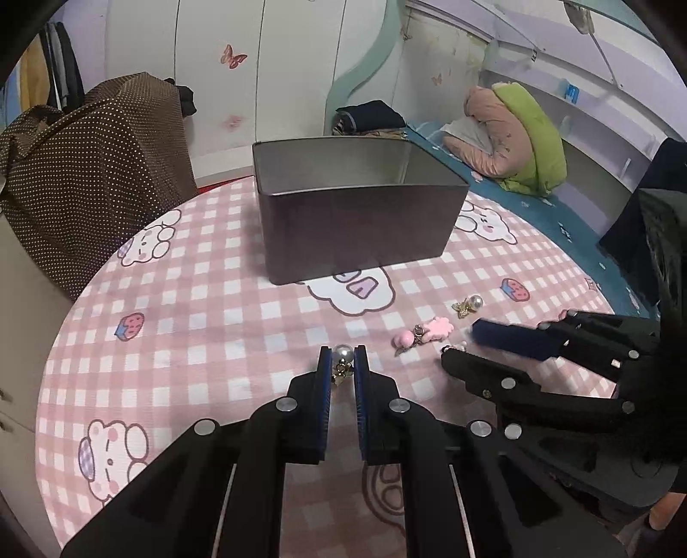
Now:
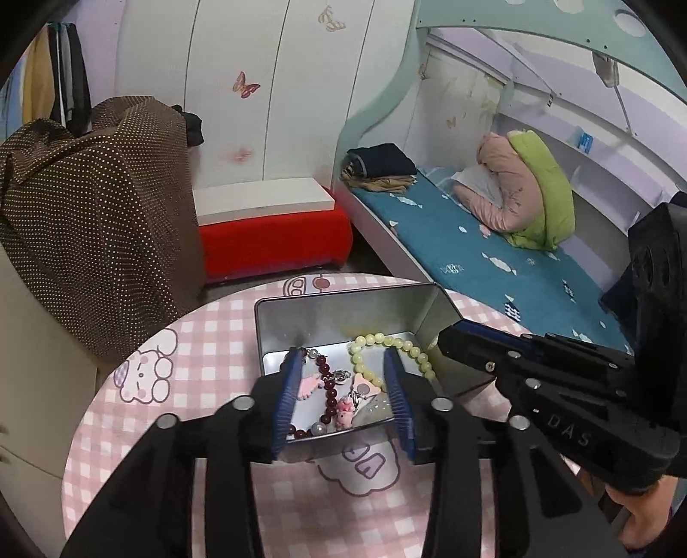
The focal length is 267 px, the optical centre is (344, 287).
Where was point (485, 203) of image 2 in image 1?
[475, 151]
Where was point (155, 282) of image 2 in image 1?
hidden
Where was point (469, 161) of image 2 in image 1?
[457, 114]
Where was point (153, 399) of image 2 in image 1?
[152, 257]
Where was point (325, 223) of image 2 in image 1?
hidden
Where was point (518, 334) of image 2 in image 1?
[503, 213]
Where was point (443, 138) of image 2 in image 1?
[430, 95]
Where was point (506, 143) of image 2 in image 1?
[491, 94]
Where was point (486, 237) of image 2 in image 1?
[478, 181]
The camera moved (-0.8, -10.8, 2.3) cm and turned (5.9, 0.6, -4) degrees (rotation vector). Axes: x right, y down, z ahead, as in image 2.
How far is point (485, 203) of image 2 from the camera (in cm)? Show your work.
Same point in image 1: (475, 151)
Lens distortion: too large to triangulate
Estimated depth: about 118.8 cm
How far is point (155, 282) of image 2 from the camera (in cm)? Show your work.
Same point in image 1: hidden, so can't triangulate
Estimated depth: about 50.9 cm
